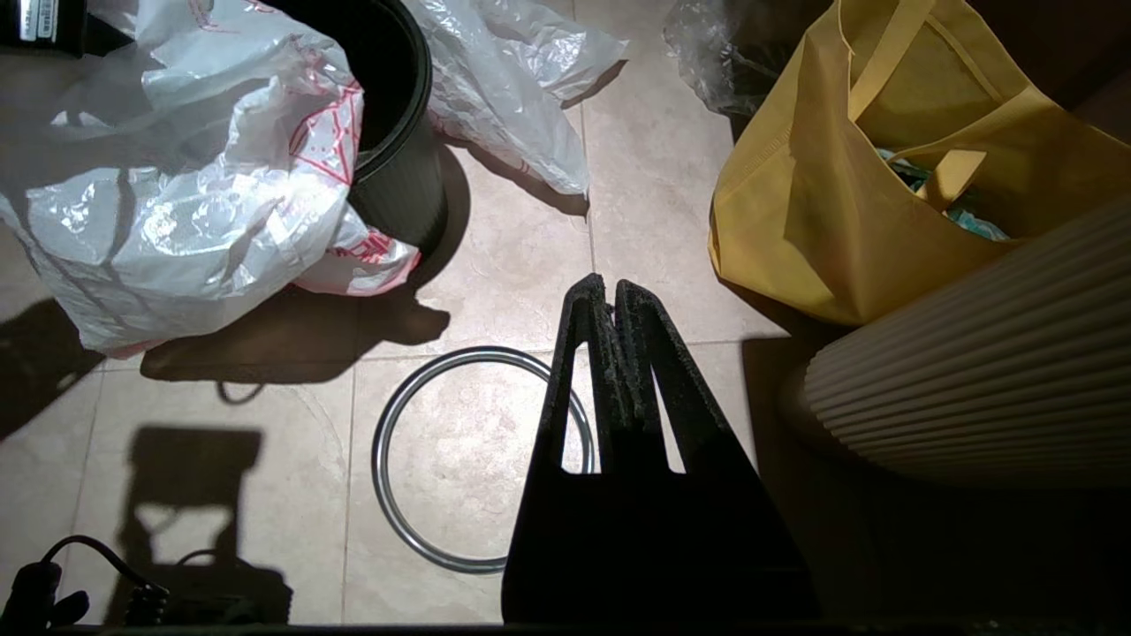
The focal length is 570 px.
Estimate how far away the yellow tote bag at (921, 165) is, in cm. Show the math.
Physical size ≈ 30.1 cm
Opposite edges: (797, 306), (1012, 62)
Size in the image = √((1012 − 797)² + (306 − 62)²) = 325 px
Distance = focal length × physical size / size in the image = 570 × 30.1 / 325 = 52.8 cm
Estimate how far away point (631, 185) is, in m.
0.79
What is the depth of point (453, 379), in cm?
69.5
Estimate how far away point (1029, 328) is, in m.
0.35
